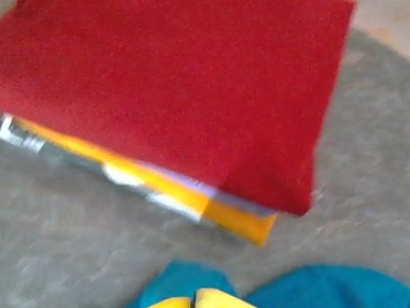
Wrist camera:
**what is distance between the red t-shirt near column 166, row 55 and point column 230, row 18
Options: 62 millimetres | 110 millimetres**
62 millimetres

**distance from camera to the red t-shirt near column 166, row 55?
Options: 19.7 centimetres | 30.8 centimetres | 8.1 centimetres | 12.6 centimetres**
30.8 centimetres

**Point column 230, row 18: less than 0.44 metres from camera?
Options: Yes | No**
Yes

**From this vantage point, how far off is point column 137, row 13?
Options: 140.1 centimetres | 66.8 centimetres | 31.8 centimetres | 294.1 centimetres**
31.8 centimetres

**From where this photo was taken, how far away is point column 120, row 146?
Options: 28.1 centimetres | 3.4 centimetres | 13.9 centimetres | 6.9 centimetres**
28.1 centimetres

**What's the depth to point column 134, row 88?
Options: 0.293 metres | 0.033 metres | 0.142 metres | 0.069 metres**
0.293 metres

